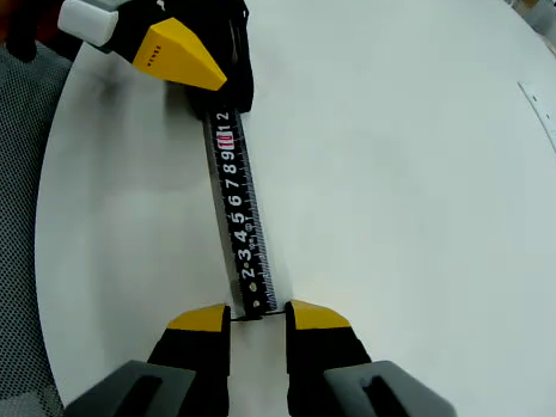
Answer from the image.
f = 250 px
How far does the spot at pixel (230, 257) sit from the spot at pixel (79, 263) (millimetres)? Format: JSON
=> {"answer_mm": 110}
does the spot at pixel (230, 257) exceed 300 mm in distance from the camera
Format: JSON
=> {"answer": false}
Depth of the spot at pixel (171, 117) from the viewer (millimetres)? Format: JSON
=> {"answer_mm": 164}
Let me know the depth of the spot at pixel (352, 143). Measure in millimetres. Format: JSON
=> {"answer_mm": 160}
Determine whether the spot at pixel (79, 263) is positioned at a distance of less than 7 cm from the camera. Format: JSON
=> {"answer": false}
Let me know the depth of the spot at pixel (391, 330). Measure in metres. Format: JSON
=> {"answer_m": 0.13}
